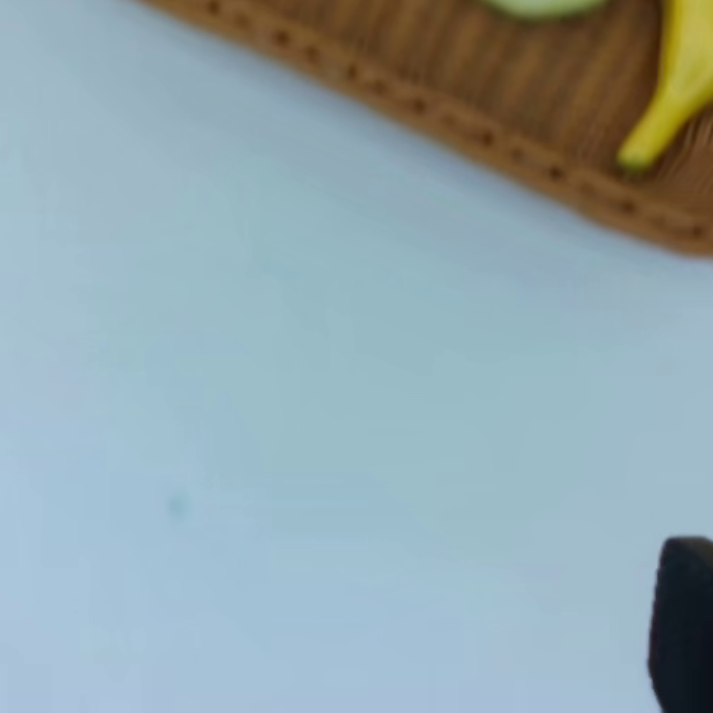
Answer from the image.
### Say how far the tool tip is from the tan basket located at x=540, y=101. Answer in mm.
approximately 279 mm

